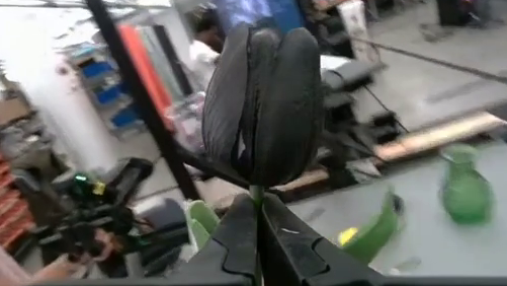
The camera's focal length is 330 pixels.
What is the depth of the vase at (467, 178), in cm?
57.9
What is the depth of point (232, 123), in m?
0.097
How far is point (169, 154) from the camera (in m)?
0.803
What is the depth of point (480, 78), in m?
3.094
